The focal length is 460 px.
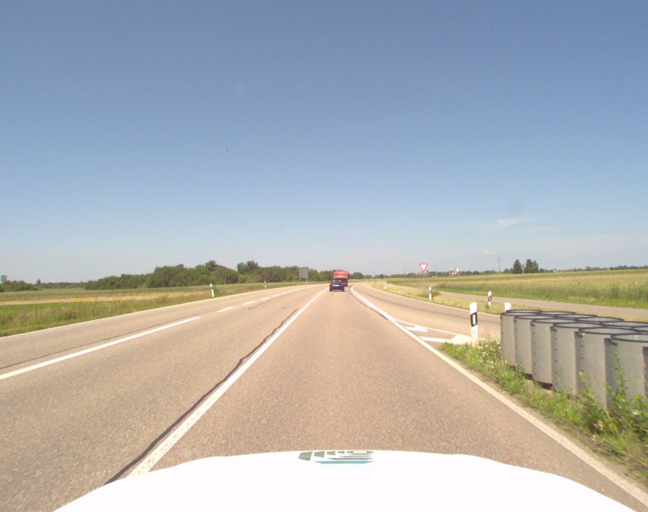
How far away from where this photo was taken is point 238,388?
6.39 meters

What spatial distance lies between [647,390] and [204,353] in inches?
299

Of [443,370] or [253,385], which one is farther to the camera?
[443,370]

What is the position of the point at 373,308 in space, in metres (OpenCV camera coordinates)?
(2.50, 2.63, 22.99)

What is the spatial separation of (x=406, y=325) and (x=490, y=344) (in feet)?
21.1

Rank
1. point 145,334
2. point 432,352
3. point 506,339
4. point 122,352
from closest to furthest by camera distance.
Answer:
1. point 506,339
2. point 432,352
3. point 122,352
4. point 145,334

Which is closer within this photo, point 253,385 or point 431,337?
point 253,385

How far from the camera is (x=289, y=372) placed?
746 centimetres

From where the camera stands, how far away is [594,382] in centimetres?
482

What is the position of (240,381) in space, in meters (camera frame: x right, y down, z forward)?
(-1.26, 1.86, 6.86)

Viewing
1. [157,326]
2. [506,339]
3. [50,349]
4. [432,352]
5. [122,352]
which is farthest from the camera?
[157,326]

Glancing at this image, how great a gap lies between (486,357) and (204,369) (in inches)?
187

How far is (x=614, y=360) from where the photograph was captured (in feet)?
14.1

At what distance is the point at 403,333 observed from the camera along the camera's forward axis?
12.5m

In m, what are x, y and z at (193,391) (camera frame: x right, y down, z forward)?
(-1.77, 1.83, 6.24)

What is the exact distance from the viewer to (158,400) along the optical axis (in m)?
5.84

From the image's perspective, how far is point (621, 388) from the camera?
13.9ft

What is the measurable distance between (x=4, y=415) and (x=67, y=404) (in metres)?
0.63

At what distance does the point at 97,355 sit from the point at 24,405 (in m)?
3.97

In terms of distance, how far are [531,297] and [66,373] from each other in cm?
2866

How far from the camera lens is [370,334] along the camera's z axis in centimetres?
1231

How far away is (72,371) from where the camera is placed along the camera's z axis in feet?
25.6

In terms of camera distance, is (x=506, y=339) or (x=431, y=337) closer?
(x=506, y=339)
